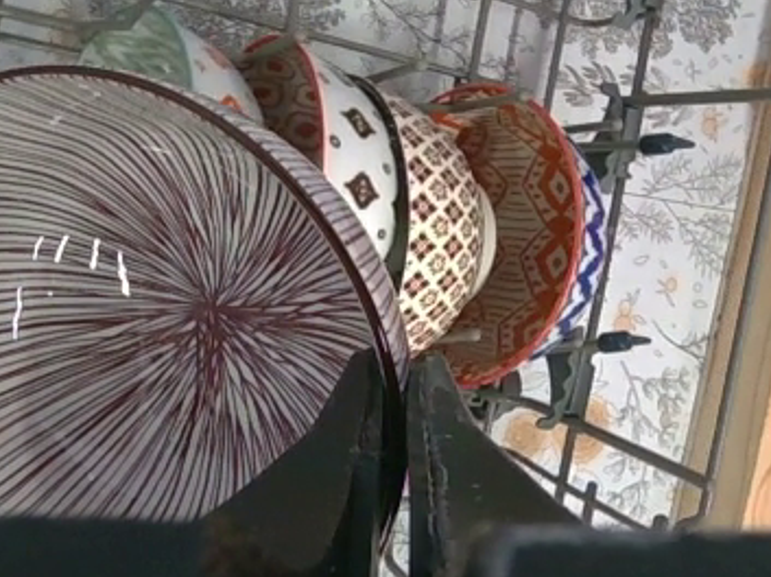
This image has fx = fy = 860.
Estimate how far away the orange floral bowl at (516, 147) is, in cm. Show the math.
Actual size ≈ 10.0 cm
Edges: (508, 371), (516, 100)
Size in pixels = √((516 − 508)² + (371 − 100)²) = 271 px
Distance = focal length × actual size / size in pixels = 860 × 10.0 / 271 = 31.7 cm
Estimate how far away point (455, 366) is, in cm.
31.6
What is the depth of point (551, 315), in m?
0.304
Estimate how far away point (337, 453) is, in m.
0.095
